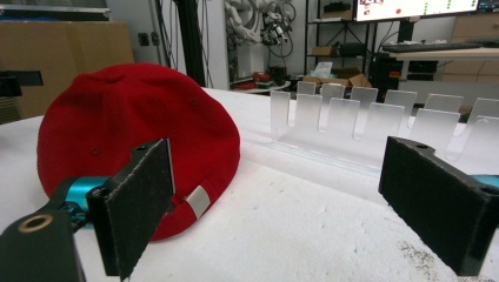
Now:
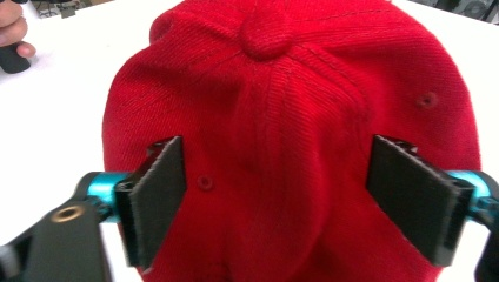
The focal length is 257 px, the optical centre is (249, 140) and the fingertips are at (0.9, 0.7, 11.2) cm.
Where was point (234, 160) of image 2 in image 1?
[105, 132]
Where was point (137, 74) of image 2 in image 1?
[62, 101]
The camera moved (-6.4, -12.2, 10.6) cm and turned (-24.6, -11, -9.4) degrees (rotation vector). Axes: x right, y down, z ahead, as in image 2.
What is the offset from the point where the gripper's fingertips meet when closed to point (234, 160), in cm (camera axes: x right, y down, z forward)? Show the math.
Match in image 1: (105, 132)
Lens distortion: small
With the camera's turn undone = (105, 132) rotated by (24.6, 11, 9.4) degrees = (163, -3)
Disparity in y = -3 − 160 = -163 px
Pixels from centre = -3 − 140 = -143 px
Depth = (focal length × move down − pixels from centre × move ahead) / disparity = (257 × (-12.2) − (-143) × 10.6) / (-163) = (-3135.4 − (-1515.8)) / (-163) = -1619.6 / (-163) = 9.9 cm
Right of the camera = (x − centre x) × depth / focal length = (234 − 249) × 9.9 / 257 = -0.6 cm
Down from the camera = (y − centre y) × depth / focal length = (160 − 140) × 9.9 / 257 = 0.8 cm
From the fingertips = (right, down, depth) − fingertips = (-0.6, 0.8, 9.9) − (0.9, 0.7, 11.2) = (-1.5, 0.1, -1.3) cm
Between the fingers? yes
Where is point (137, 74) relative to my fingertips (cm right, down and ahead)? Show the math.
Match in image 1: (62, 101)
Lens distortion: small
With the camera's turn undone = (62, 101) rotated by (24.6, 11, 9.4) degrees = (120, -46)
Disparity in y = -46 − 74 = -120 px
Pixels from centre = -46 − 140 = -186 px
Depth = (focal length × move down − pixels from centre × move ahead) / disparity = (257 × (-12.2) − (-186) × 10.6) / (-120) = (-3135.4 − (-1971.6)) / (-120) = -1163.8 / (-120) = 9.7 cm
Right of the camera = (x − centre x) × depth / focal length = (137 − 249) × 9.7 / 257 = -4.2 cm
Down from the camera = (y − centre y) × depth / focal length = (74 − 140) × 9.7 / 257 = -2.5 cm
From the fingertips = (right, down, depth) − fingertips = (-4.2, -2.5, 9.7) − (0.9, 0.7, 11.2) = (-5.1, -3.2, -1.5) cm
Between the fingers? no
